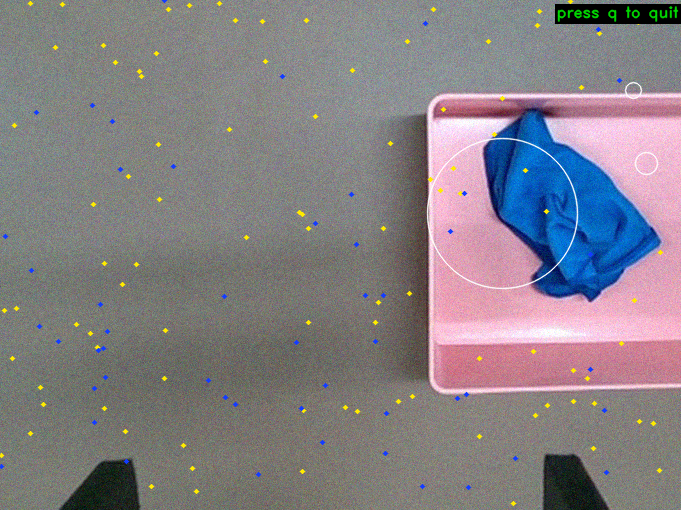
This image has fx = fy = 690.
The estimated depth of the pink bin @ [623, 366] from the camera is 599 millimetres.
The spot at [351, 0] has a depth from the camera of 612 millimetres.
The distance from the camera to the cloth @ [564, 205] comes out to 584 millimetres.
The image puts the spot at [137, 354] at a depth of 679 millimetres.
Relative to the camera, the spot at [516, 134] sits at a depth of 595 millimetres.
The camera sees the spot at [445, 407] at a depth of 672 millimetres.
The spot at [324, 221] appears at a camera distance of 648 millimetres.
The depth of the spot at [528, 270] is 645 millimetres.
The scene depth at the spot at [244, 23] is 621 millimetres.
